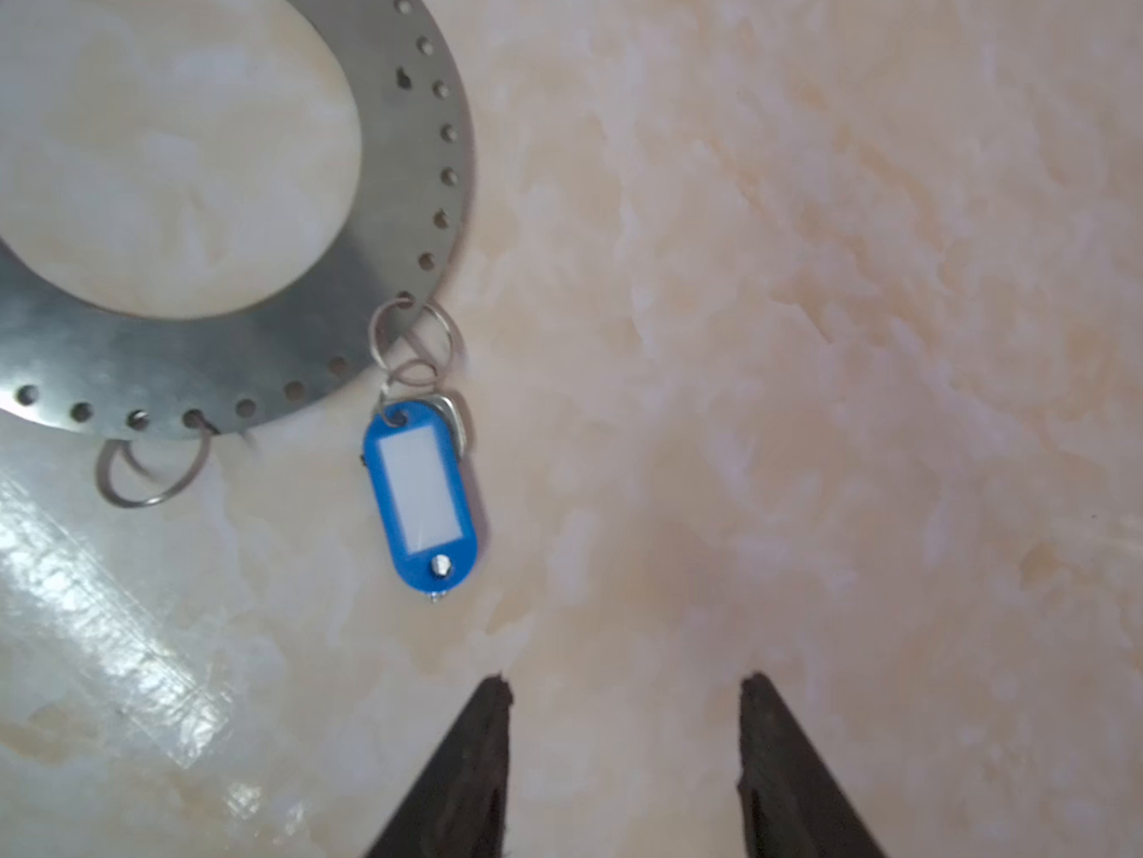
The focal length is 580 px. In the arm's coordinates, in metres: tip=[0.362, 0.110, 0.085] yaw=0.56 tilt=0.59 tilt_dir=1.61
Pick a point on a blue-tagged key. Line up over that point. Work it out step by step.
Blue-tagged key: pixel (423, 505)
Spot straight below the gripper: (543, 576)
Gap right in the picture ≈ -0.033 m
Gap up in the picture ≈ 0.022 m
Picture right, in the arm's axes = (cos(yaw), sin(yaw)) = (cos(0.56), sin(0.56)) = (0.847, 0.531)
Picture up, in the arm's axes = (-sin(yaw), cos(yaw)) = (-0.531, 0.847)
Move = gap right * picture right + gap up * picture up = -0.033 * (0.847, 0.531) + 0.022 * (-0.531, 0.847) = (-0.040, 0.001) m
Goal = tip + move = (0.362, 0.110) + (-0.040, 0.001) = (0.322, 0.111) m
Length of the move = sqrt((-0.040)^2 + 0.001^2) = 0.040 m
Lined up before the move (within 0.02 m)? 0.040 >= 0.02, so no
